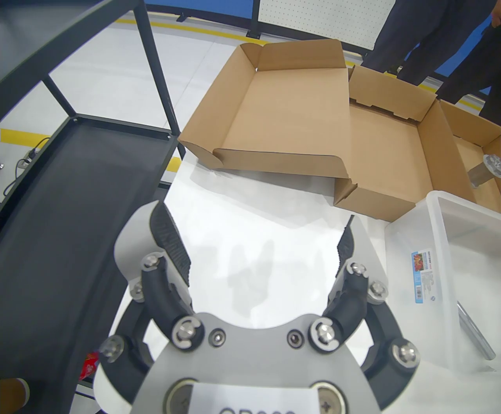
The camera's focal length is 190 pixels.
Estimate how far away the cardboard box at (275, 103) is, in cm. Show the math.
Real span ≈ 24.5 cm
Edge pixels: (202, 99), (349, 109)
Span in pixels = sqrt((349 - 202)^2 + (109 - 99)^2) = 147 px
Depth = focal length * real span / span in pixels = 190 * 24.5 / 147 = 31.7 cm
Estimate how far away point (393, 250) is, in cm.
26.2
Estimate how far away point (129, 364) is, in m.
0.066
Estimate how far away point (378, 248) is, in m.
0.278
